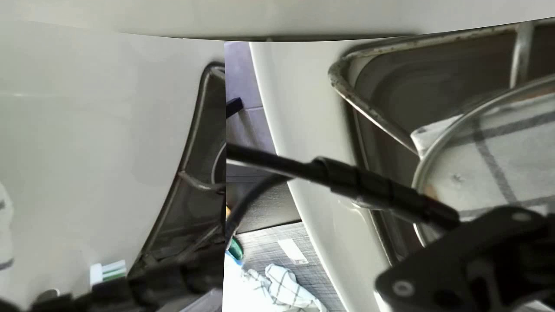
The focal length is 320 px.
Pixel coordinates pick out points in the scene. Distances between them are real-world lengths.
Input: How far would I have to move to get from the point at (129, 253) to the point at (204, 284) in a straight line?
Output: Looks like 18.9 cm.
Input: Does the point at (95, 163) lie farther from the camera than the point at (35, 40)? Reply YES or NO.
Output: YES
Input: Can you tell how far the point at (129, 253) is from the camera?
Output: The depth is 24.3 cm.
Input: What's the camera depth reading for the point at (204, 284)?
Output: It's roughly 8.4 cm from the lens.
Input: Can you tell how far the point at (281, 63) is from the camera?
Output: Somewhere near 20.7 cm.
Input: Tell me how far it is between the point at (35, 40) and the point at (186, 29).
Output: Approximately 9.4 cm.
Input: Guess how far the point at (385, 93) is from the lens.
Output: Maybe 21.2 cm.
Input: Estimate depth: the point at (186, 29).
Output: Close to 20.1 cm.
